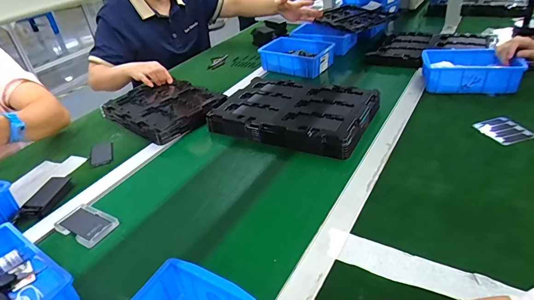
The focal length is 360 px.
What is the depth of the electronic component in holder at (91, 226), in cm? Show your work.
Edges: (54, 227), (119, 223)
Actual size ≈ 10.9 cm
Size in the image = √((119 − 54)² + (227 − 223)²) = 65 px
Distance from the camera = focal length × actual size / size in the image = 360 × 10.9 / 65 = 60.4 cm
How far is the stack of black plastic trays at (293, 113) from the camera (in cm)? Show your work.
Edges: (211, 110), (368, 127)
Actual size ≈ 36.4 cm
Size in the image = √((368 − 211)² + (127 − 110)²) = 158 px
Distance from the camera = focal length × actual size / size in the image = 360 × 36.4 / 158 = 82.9 cm
